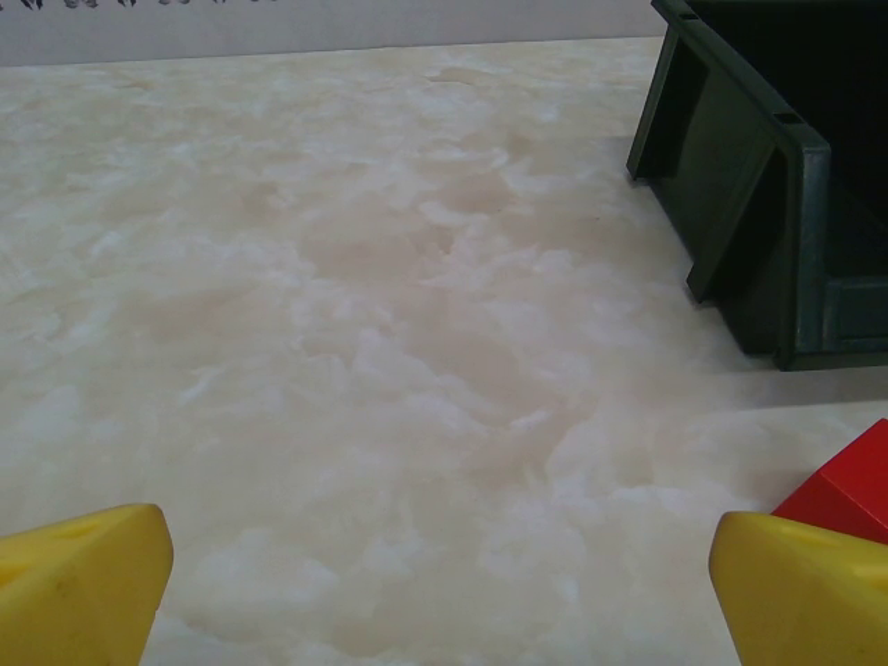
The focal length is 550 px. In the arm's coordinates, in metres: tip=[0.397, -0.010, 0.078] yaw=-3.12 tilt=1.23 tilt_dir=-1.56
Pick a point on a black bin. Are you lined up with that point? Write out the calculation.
Black bin: at (759, 149)
Spot straight below the gripper: (430, 646)
Gap right in the image ≈ 0.103 m
Gap up in the image ≈ 0.128 m
Image right, in the arm's axes = (cos(yaw), sin(yaw)) = (cos(-3.12), sin(-3.12)) = (-1.000, -0.022)
Image up, in the arm's axes = (-sin(yaw), cos(yaw)) = (0.022, -1.000)
Move = gap right × image right + gap up × image up = 0.103 × (-1.000, -0.022) + 0.128 × (0.022, -1.000) = (-0.100, -0.130) m
Target = tip + move = (0.397, -0.010) + (-0.100, -0.130) = (0.297, -0.140) m
Length of the move = √((-0.100)² + (-0.130)²) = 0.164 m
Lined up (within 0.02 m)? 0.164 ≥ 0.02, so no
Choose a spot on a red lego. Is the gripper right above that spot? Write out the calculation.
Red lego: at (842, 498)
Spot straight below the gripper: (430, 646)
Gap right in the image ≈ 0.103 m
Gap up in the image ≈ 0.027 m
Image right, in the arm's axes = (cos(yaw), sin(yaw)) = (cos(-3.12), sin(-3.12)) = (-1.000, -0.022)
Image up, in the arm's axes = (-sin(yaw), cos(yaw)) = (0.022, -1.000)
Move = gap right × image right + gap up × image up = 0.103 × (-1.000, -0.022) + 0.027 × (0.022, -1.000) = (-0.102, -0.029) m
Target = tip + move = (0.397, -0.010) + (-0.102, -0.029) = (0.295, -0.039) m
Length of the move = √((-0.102)² + (-0.029)²) = 0.106 m
Lined up (within 0.02 m)? 0.106 ≥ 0.02, so no
